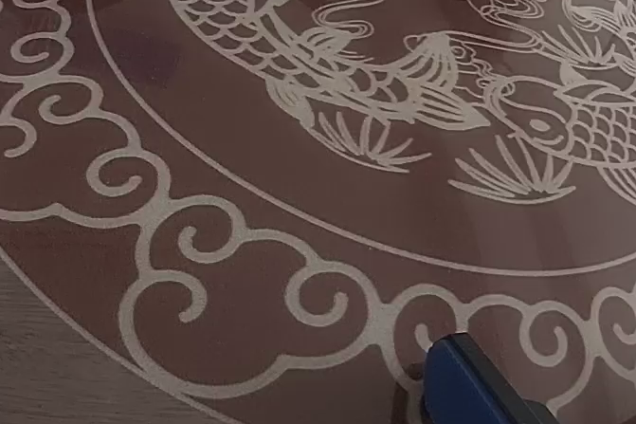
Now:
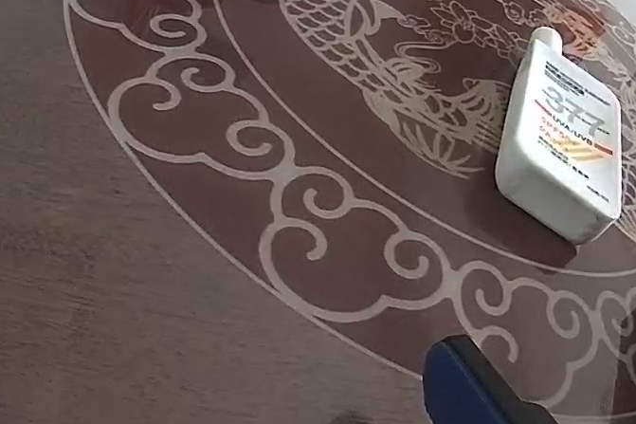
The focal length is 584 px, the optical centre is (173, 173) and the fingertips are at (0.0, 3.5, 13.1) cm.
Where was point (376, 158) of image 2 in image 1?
[280, 169]
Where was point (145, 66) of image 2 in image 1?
[0, 105]
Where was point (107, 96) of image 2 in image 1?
out of view
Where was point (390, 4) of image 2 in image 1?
out of view
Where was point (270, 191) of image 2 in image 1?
[136, 238]
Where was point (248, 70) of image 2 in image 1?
[120, 85]
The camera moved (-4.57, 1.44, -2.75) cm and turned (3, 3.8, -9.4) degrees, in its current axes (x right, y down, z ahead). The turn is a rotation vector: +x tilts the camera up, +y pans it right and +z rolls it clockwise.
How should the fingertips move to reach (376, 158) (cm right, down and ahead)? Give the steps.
In image 1: (280, 169)
Lens distortion: small
Corrected for the turn = (280, 169) rotated by (-3, -3.8, 9.4) degrees = (237, 214)
Disparity in x = 237 - 376 = -139 px
Pixels from centre = 237 - 173 = 64 px
Depth = (focal length * move right - pixels from centre * move ahead) / disparity = (584 * (-4.57) - 64 * (-2.75)) / (-139) = (-2668.88 - (-176)) / (-139) = -2492.88 / (-139) = 17.9 cm
Right of the camera ≈ 6.5 cm
Down from the camera ≈ -0.5 cm
From the fingertips = (right, down, depth) - fingertips = (6.5, -0.5, 17.9) - (0.0, 3.5, 13.1) = (6.5, -4.0, 4.8) cm
Would the fingertips close on that exact spot? no
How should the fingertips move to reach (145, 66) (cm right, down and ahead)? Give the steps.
In image 1: (0, 105)
Lens distortion: small
Corrected for the turn = (0, 105) rotated by (-3, -3.8, 9.4) degrees = (-30, 104)
Disparity in x = -30 - 145 = -175 px
Pixels from centre = -30 - 173 = -203 px
Depth = (focal length * move right - pixels from centre * move ahead) / disparity = (584 * (-4.57) - (-203) * (-2.75)) / (-175) = (-2668.88 - 558.25) / (-175) = -3227.13 / (-175) = 18.4 cm
Right of the camera = (x - centre x) * depth / focal length = (145 - 173) * 18.4 / 584 = -0.9 cm
Down from the camera = (y - centre y) * depth / focal length = (66 - 173) * 18.4 / 584 = -3.4 cm
From the fingertips = (right, down, depth) - fingertips = (-0.9, -3.4, 18.4) - (0.0, 3.5, 13.1) = (-0.9, -6.9, 5.3) cm
Would the fingertips close on that exact spot? no
